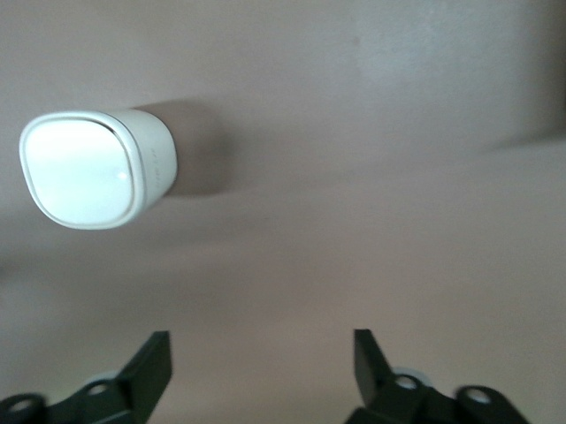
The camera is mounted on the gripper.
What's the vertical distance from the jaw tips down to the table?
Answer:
I'd estimate 35.0 centimetres.
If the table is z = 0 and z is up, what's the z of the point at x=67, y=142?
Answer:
Its height is 13.8 centimetres.
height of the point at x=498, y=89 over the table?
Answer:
It's 0.0 centimetres up.
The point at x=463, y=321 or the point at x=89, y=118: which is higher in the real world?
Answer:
It's the point at x=89, y=118.
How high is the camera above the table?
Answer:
The camera is at 47.8 centimetres.
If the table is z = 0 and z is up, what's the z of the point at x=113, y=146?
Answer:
Its height is 13.7 centimetres.
